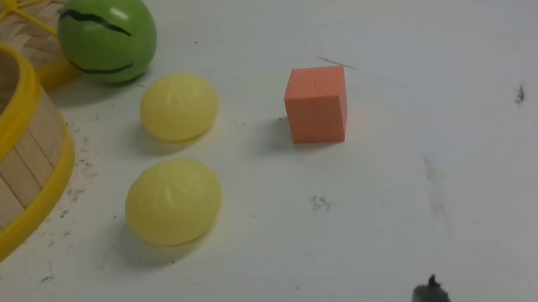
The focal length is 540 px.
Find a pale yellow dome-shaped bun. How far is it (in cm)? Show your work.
Pixel: (174, 192)
Edges: (129, 224), (218, 180)
Apparent span = √((218 - 129)² + (224 - 180)²) = 99 px
Real span ≈ 5.4 cm
Depth = focal length · real span / apparent span = 540 · 5.4 / 99 = 29.5 cm
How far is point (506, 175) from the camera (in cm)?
30.0
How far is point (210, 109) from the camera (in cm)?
37.3
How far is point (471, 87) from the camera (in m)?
0.364
